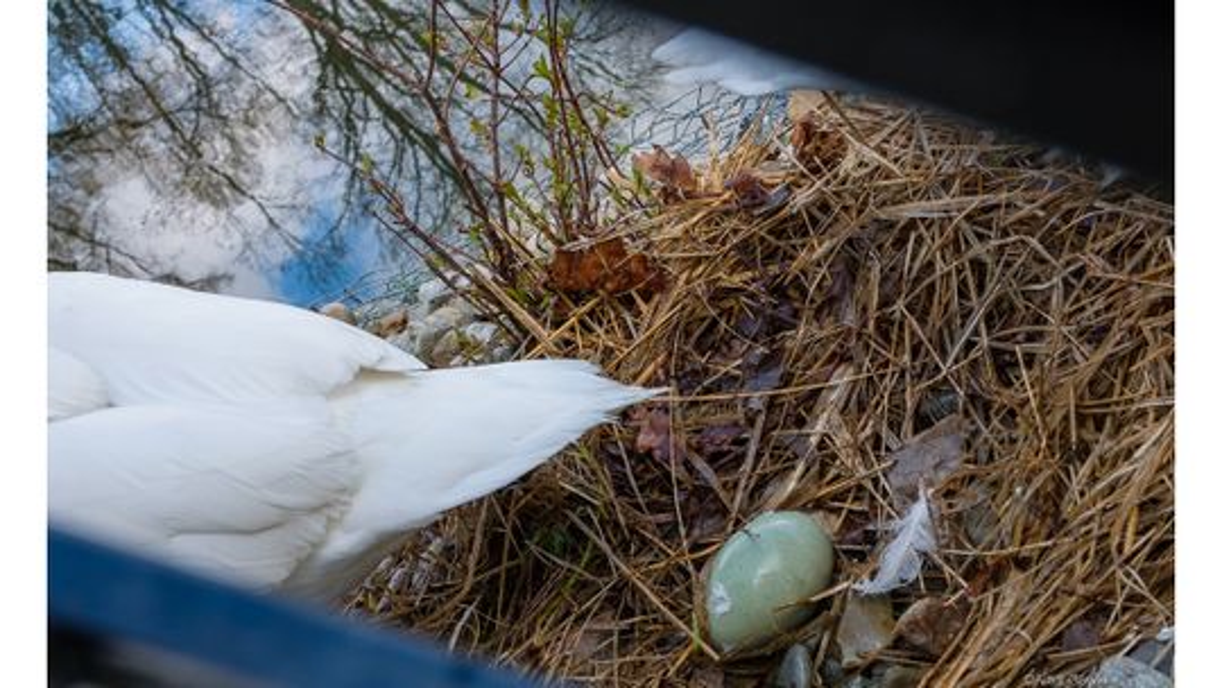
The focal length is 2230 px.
Query: Which lies at the greater depth: the brown dried leaf at (603, 270) or the pale green egg? Return JSON.
Result: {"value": "brown dried leaf"}
Query: How far from the camera would you say the white feather on nest is? Use m. Return JSON.
Result: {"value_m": 1.58}
Query: What's the distance to the surface at (512, 322) from the camera position? Use m. Return JSON.
Result: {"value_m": 1.89}
Query: How far away does the white swan at (279, 433) sit from the point where this was shot? Use m. Return JSON.
Result: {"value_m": 1.56}
Query: Would the surface at (802, 127) be more than 0.95 m from the camera in this shot? Return JSON.
Result: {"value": true}
Query: What's the distance between the pale green egg at (766, 580) and the white feather on nest at (904, 551)? Use m. Return JSON.
Result: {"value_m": 0.10}
